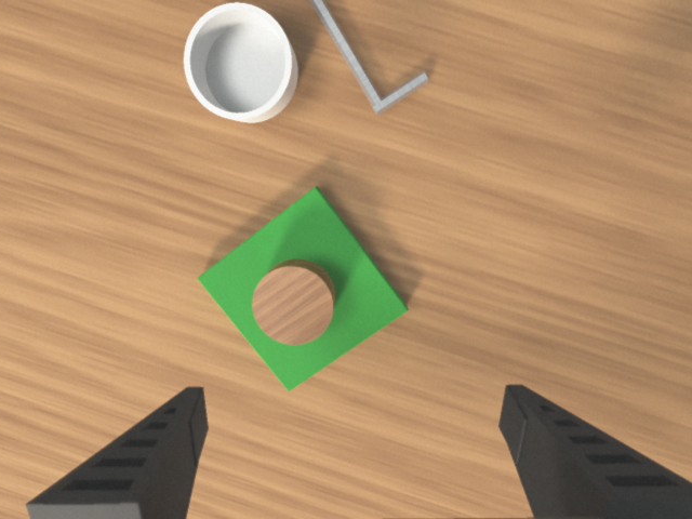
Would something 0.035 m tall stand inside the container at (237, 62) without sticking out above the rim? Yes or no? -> No.
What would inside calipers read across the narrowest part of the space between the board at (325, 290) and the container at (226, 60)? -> 0.033 m.
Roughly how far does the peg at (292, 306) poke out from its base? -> 0.015 m.
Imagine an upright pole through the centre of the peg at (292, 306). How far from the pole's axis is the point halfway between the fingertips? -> 0.031 m.
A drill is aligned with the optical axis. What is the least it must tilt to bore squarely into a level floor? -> 12°.
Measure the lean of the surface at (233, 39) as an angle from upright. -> 90°.
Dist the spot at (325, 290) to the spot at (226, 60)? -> 0.101 m.
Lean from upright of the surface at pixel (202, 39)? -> 1°.
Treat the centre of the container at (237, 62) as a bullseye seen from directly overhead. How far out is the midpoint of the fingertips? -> 0.118 m.
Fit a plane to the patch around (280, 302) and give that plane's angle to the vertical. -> 90°.
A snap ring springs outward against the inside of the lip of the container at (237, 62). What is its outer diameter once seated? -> 0.036 m.
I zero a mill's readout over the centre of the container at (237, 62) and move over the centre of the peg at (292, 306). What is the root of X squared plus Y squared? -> 0.094 m.
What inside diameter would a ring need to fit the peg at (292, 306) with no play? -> 0.032 m.
